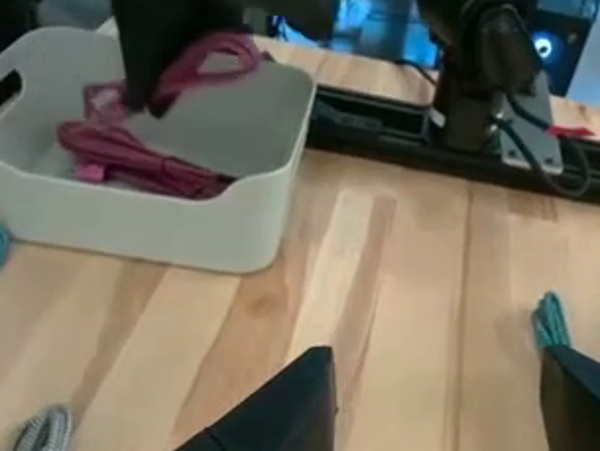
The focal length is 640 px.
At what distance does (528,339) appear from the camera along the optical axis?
0.38 meters

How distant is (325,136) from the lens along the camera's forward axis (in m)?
0.52

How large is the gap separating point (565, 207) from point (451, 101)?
125 millimetres

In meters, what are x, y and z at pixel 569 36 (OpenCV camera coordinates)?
(0.819, -0.576, 1.889)

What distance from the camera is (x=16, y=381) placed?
13.42 inches

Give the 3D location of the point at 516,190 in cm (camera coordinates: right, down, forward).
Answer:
(17.7, -2.9, 50.7)

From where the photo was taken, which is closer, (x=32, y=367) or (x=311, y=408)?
(x=311, y=408)

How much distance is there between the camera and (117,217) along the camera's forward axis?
0.39 m

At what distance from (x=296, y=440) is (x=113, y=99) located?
1.394ft

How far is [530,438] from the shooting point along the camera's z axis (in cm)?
32.4

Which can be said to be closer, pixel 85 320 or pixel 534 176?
pixel 85 320

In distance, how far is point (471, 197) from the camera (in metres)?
0.49

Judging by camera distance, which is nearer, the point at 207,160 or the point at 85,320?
the point at 85,320

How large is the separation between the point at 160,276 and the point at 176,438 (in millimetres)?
115

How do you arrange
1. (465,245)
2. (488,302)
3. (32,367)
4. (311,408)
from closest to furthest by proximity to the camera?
(311,408) < (32,367) < (488,302) < (465,245)

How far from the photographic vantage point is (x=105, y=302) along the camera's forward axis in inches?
15.23

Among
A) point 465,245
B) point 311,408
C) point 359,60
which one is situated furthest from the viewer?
point 359,60

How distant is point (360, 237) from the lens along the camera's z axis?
0.45 metres

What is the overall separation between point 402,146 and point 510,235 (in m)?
0.11

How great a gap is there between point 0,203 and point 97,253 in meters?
0.06

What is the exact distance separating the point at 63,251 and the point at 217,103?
5.63 inches

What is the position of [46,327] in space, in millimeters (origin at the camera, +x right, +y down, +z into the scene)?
(-137, 57, 369)

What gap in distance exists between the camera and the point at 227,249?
38.8 cm
